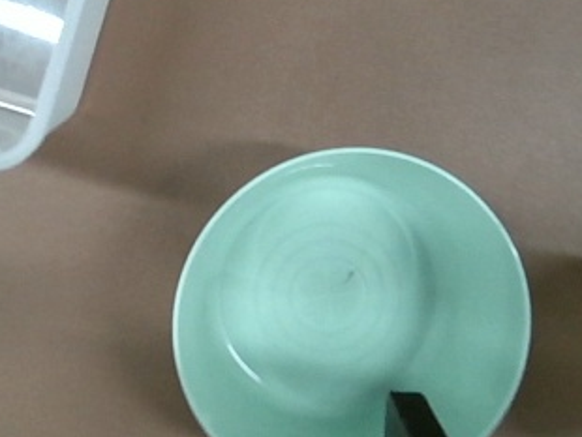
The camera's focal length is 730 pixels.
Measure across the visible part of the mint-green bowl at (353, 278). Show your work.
Actual span ≈ 12.1 cm
Opposite edges: (190, 400), (512, 243)
Apparent span = √((512 − 190)² + (400 − 243)²) = 358 px
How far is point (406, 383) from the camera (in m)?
0.278
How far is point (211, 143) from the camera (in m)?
0.280
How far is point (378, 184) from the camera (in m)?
0.275
